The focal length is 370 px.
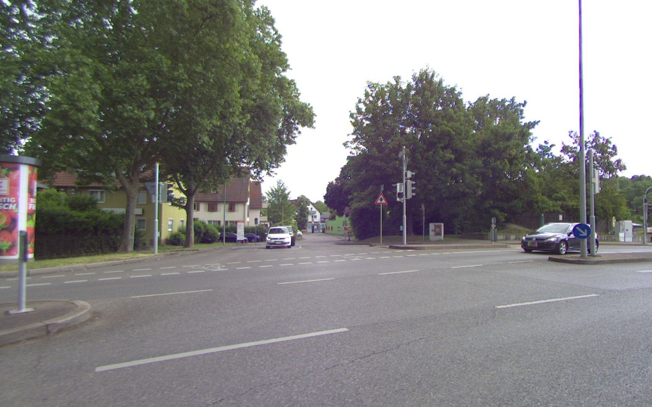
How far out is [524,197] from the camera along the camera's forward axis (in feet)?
104

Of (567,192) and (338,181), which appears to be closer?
(567,192)

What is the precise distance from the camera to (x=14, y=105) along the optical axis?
1759 centimetres

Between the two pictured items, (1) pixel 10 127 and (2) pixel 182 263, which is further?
(1) pixel 10 127

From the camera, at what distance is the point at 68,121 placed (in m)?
15.7

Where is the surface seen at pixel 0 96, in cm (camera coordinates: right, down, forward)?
(-1312, -415, 1519)

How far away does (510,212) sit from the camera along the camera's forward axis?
106 ft

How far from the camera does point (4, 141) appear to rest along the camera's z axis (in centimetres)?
1663

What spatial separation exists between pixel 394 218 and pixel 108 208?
122 ft

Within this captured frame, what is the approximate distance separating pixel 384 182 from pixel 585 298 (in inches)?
997

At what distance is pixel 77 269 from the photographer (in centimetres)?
1087

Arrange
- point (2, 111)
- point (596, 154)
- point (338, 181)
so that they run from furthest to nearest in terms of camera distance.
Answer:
point (338, 181), point (596, 154), point (2, 111)

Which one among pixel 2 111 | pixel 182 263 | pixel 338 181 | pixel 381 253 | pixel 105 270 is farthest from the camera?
pixel 338 181

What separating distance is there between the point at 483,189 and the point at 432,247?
19.2 m

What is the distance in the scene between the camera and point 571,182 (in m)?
33.4

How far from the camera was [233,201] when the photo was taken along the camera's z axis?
204 ft

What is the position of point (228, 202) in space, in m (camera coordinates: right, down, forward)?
(-16.35, -0.21, 62.23)

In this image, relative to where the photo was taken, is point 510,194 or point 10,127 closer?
point 10,127

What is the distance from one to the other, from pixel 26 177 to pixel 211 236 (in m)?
32.6

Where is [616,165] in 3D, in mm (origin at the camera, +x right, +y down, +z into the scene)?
(27636, -3428, 34850)

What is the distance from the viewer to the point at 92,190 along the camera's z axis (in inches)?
1585

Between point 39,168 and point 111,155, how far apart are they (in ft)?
10.6

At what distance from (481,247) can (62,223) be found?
27859mm
